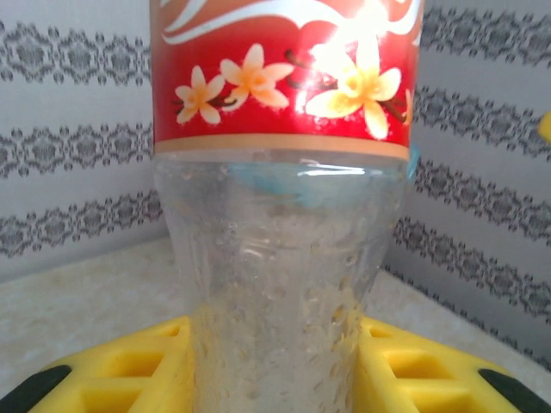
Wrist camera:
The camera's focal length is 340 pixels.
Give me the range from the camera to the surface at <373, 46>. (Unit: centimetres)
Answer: around 6.0 cm
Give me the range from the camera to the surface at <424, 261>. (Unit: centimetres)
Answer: around 73.8 cm
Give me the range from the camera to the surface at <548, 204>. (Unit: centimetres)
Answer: around 56.3 cm
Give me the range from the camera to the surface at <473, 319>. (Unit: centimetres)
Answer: around 69.0 cm
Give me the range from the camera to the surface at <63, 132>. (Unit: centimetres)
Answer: around 50.8 cm
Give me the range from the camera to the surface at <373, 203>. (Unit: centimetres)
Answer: around 6.5 cm
